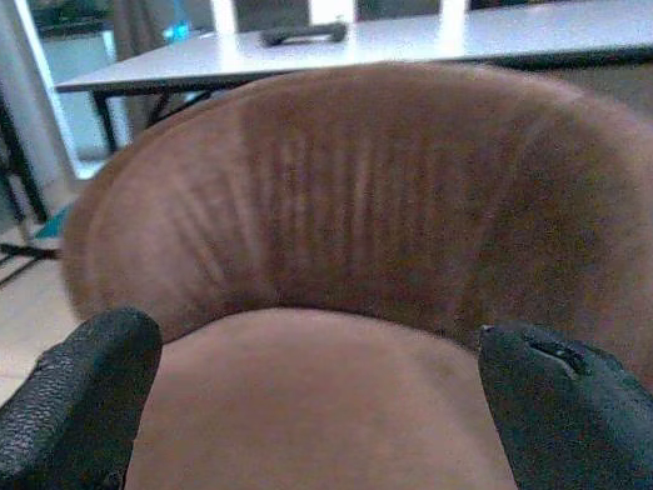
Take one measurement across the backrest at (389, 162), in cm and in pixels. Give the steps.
Real span ≈ 39.3 cm
Edge pixels: (369, 314), (402, 64)
Apparent span = √((402 - 369)² + (314 - 64)²) = 252 px
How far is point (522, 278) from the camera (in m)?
0.62
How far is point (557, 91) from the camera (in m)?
0.67
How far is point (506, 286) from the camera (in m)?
0.65
